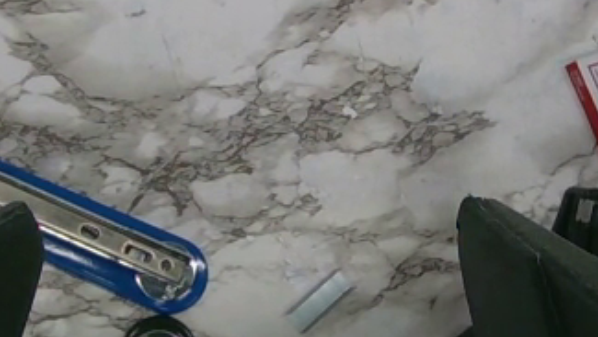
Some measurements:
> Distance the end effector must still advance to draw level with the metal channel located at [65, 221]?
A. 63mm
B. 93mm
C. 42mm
B. 93mm
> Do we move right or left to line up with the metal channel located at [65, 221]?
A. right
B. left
B. left
